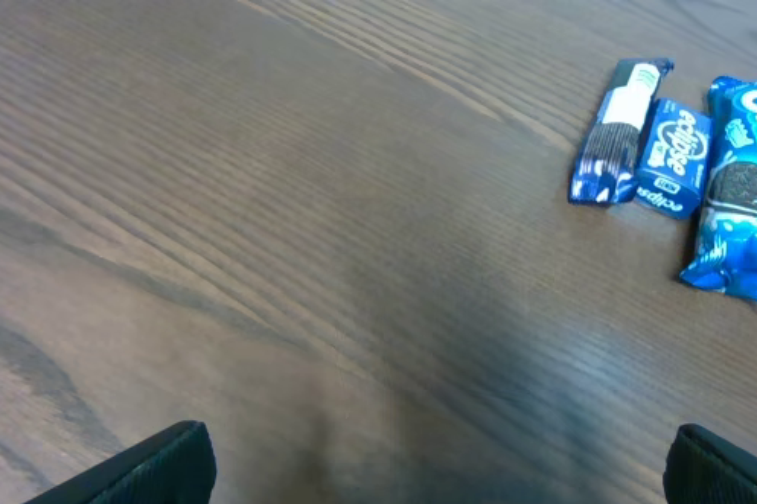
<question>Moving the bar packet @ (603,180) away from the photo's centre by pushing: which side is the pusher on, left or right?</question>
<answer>left</answer>
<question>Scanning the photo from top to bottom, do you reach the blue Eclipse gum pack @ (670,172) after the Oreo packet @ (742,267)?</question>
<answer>no</answer>
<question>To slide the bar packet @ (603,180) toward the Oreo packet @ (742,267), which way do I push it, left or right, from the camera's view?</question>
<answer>right</answer>
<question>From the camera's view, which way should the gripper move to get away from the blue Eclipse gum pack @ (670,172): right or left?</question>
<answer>left</answer>
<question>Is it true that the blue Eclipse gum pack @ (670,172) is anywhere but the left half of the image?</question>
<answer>yes</answer>
